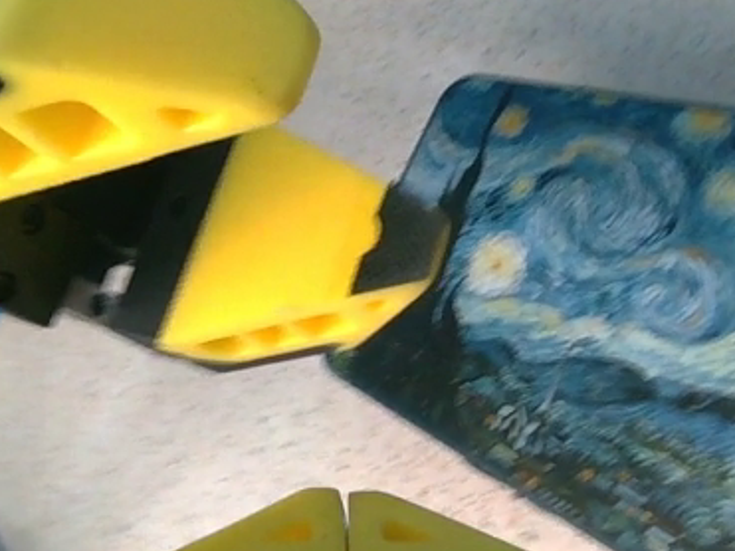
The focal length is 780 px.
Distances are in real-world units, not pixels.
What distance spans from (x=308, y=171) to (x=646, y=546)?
13.1 centimetres

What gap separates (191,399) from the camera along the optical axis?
46.7cm

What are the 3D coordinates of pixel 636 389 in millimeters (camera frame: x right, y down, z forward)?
(75, 31, 219)

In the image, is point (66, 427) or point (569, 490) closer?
point (569, 490)

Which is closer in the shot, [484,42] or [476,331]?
[476,331]

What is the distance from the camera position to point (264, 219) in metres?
0.163

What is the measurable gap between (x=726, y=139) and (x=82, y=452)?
450 mm

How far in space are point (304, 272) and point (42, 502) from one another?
46.4cm

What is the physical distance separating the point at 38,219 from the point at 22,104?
7.4 centimetres

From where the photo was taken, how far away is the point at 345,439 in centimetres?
38.0

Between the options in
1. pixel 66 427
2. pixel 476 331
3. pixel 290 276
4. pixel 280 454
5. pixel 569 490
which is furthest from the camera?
pixel 66 427

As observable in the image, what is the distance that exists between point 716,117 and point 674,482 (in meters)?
0.106

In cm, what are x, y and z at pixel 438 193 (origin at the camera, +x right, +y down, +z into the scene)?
(2.7, -3.1, 29.2)

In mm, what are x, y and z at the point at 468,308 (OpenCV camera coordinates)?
(34, 11, 266)

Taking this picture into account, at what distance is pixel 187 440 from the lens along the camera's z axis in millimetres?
456

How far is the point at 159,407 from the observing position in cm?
48.4

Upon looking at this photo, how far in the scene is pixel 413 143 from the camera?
420mm

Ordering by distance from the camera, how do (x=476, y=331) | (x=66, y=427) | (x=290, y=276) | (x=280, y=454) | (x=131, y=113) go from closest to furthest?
(x=131, y=113)
(x=290, y=276)
(x=476, y=331)
(x=280, y=454)
(x=66, y=427)

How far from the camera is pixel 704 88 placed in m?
0.320

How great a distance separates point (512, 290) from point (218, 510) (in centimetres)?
23.9

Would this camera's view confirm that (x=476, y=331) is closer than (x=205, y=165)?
No

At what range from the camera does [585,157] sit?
255 millimetres

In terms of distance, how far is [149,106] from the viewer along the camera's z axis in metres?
0.090
